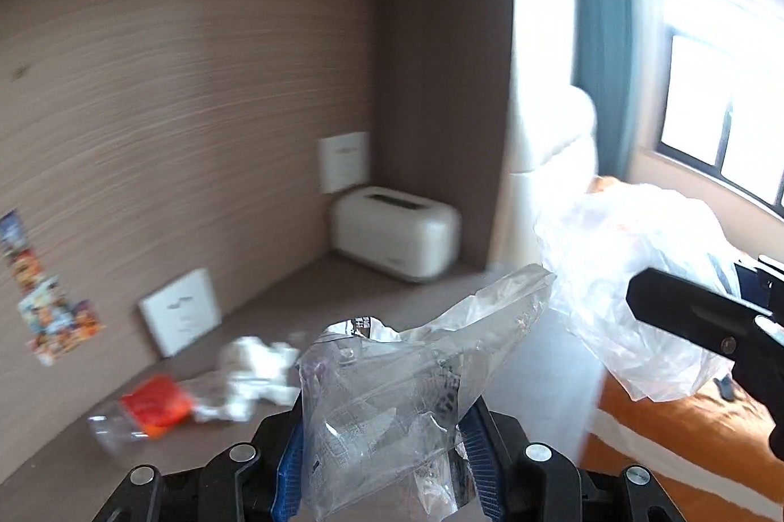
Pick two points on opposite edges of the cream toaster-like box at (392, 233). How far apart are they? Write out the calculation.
Physical size: about 12.5 cm
Endpoints: (382, 271), (404, 191)
Apparent size = sqrt((404 - 382)^2 + (271 - 191)^2) = 83 px
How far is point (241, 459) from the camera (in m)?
0.071
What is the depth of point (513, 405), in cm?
32.5
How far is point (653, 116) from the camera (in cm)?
154.6
